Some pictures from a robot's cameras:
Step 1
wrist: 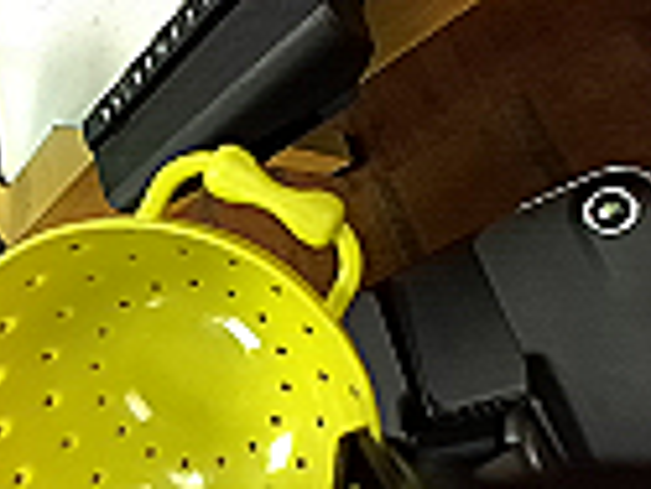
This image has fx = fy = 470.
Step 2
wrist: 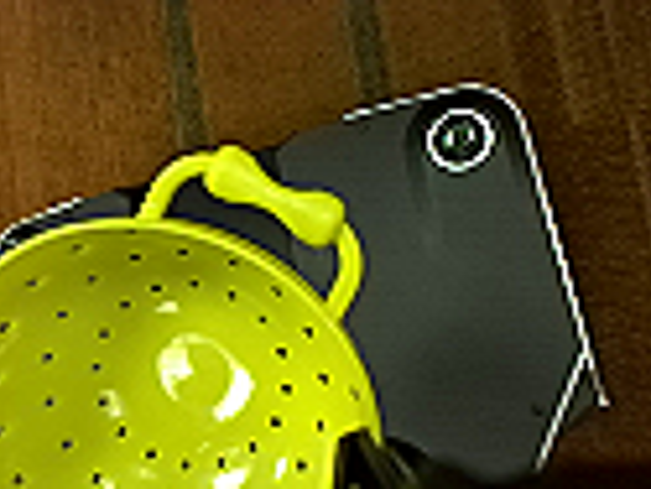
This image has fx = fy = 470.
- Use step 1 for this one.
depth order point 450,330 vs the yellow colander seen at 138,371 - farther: Point 450,330
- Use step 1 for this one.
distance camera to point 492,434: 56.6 centimetres
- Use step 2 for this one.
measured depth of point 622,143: 62.1 centimetres
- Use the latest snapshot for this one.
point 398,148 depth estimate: 41.5 centimetres
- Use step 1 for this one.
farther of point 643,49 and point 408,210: Point 408,210
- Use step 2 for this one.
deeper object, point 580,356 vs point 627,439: Point 627,439
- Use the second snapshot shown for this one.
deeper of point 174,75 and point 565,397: Point 174,75
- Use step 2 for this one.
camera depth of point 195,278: 15.2 centimetres
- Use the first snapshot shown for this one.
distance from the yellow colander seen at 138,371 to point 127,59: 28.1 centimetres
